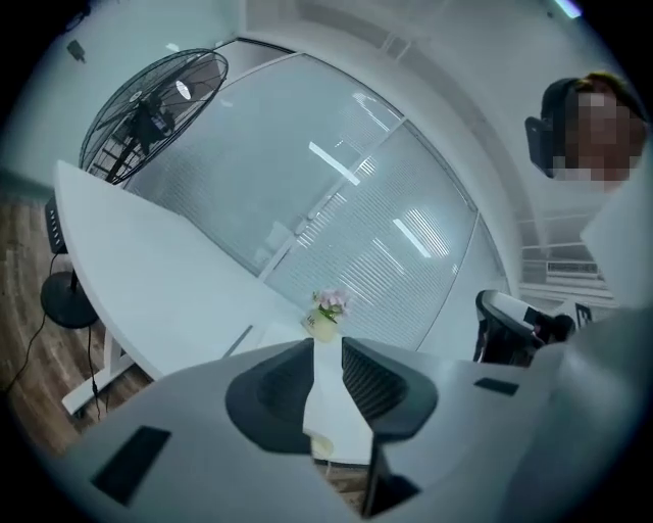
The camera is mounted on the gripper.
[INFO] depth at the spot at pixel (448, 335) (centimeters): 97
[INFO] distance from the spot at pixel (367, 335) to the spot at pixel (368, 263) (centimeters): 41
[INFO] sensor-to-spot at pixel (188, 295) distance (centimeters): 25
[INFO] estimated depth of the spot at pixel (352, 142) (centimeters): 78
